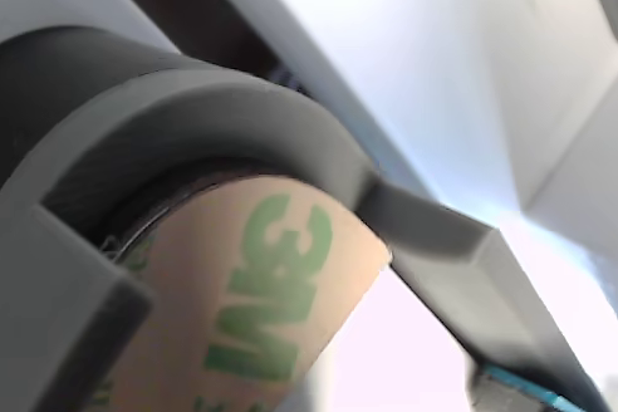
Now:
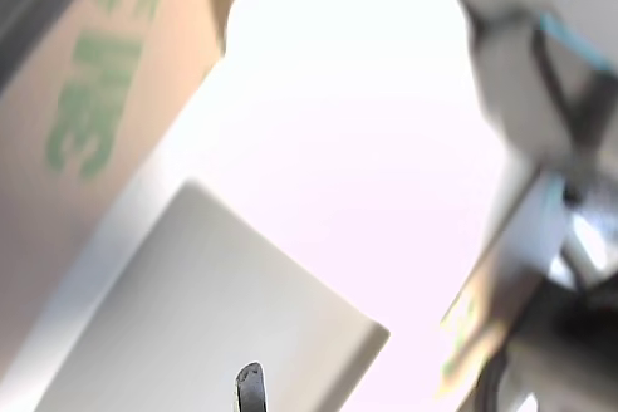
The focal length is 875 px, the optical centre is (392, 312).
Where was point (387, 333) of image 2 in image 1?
out of view
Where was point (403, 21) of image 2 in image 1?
[392, 410]
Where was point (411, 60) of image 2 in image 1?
out of view
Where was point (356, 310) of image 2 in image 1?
out of view
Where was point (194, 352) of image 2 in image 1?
out of view
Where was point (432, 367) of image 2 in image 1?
out of view
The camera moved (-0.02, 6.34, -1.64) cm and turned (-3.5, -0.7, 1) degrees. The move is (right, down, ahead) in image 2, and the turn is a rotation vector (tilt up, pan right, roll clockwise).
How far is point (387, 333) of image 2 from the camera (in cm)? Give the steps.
Match in image 1: out of view, so can't triangulate
Depth ≈ 20.2 cm
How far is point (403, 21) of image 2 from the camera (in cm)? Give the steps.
Match in image 1: (392, 410)
Lens distortion: too large to triangulate
Depth ≈ 15.9 cm
